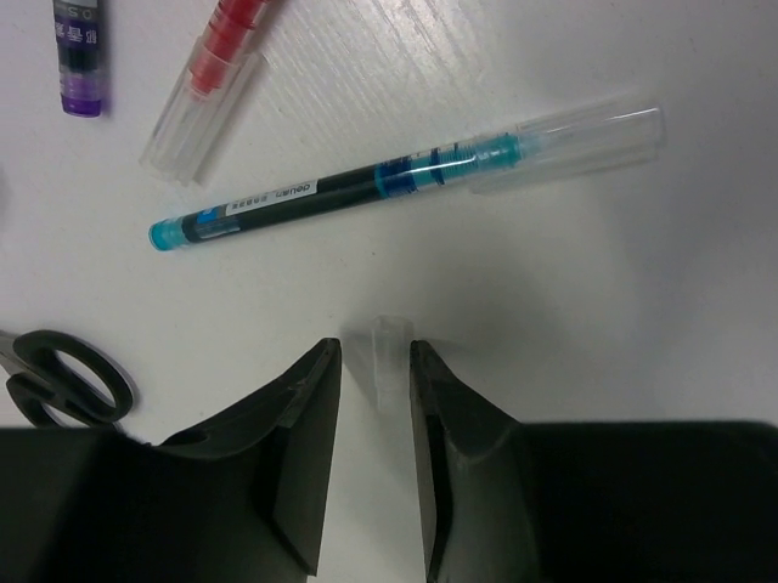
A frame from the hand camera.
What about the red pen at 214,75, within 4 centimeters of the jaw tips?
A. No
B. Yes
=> A
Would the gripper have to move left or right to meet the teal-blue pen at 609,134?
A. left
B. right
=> B
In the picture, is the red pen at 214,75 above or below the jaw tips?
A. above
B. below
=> A
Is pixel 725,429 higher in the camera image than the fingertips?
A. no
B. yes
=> A
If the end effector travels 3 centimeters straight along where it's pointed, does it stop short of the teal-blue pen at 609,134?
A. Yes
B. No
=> B
